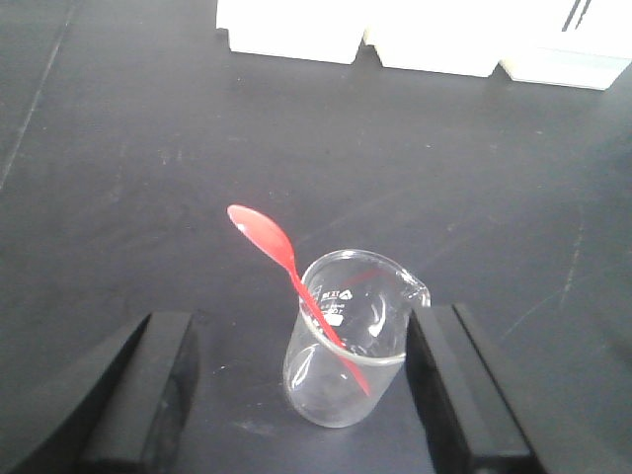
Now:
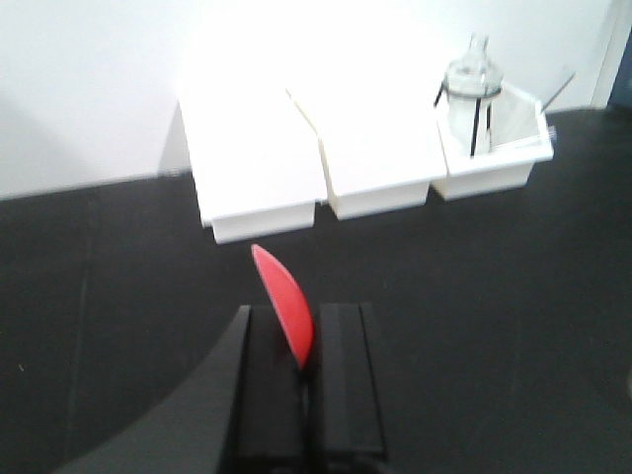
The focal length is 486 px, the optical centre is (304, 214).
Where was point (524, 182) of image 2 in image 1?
[607, 86]
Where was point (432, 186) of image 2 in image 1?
[501, 59]
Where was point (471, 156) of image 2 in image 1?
[561, 33]
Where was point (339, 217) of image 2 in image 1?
[383, 63]
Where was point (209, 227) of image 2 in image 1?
[224, 29]
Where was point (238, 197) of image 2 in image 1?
out of view
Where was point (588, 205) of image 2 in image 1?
out of view
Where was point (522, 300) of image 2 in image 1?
[586, 203]
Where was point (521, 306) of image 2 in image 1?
[584, 208]
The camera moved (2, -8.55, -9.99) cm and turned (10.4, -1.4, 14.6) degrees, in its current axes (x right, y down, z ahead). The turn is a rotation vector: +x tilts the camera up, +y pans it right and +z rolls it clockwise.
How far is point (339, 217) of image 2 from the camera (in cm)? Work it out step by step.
In image 1: (383, 63)
Lens distortion: small
Without the rotation = (383, 63) rotated by (-10.4, 1.4, -14.6) degrees = (363, 139)
Disparity in y = 139 − 217 = -78 px
Pixels from centre = 139 − 214 = -75 px
Depth = (focal length × move down − pixels from centre × move ahead) ÷ disparity = (486 × (-8.55) − (-75) × (-9.99)) ÷ (-78) = (-4155.3 − 749.25) ÷ (-78) = -4904.55 ÷ (-78) = 62.9 cm
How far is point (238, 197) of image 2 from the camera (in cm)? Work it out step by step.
In image 1: out of view, so can't triangulate
Depth ≈ 56.3 cm
